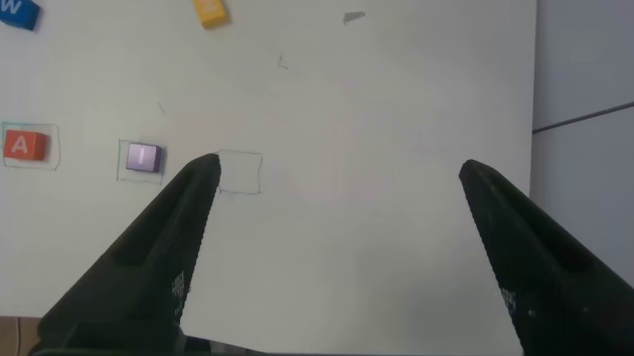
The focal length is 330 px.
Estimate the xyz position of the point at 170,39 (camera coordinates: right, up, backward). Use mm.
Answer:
(-169, 160, -375)

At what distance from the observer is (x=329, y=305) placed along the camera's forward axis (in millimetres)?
377

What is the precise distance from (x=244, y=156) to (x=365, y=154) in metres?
0.143

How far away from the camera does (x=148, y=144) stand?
0.367 metres

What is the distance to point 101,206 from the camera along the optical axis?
0.358m

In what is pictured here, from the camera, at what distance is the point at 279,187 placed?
0.379 m

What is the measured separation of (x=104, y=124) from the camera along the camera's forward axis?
36.3 centimetres

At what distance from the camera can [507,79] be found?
0.414 meters

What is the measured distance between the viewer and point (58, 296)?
0.349 meters

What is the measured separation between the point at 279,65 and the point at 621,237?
15.79 inches

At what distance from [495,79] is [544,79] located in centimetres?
6.6

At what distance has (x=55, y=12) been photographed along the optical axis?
0.364 meters

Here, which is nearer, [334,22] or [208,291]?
[208,291]

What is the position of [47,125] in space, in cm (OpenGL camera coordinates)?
(-29.9, 5.9, -35.7)

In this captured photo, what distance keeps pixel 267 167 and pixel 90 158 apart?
0.645 ft

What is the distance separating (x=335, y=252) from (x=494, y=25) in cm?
35.0

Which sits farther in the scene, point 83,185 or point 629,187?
point 83,185

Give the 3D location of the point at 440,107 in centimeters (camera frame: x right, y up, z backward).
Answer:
(15.2, 8.7, -40.3)

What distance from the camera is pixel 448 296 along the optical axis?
1.281ft

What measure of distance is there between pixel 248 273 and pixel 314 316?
91 millimetres
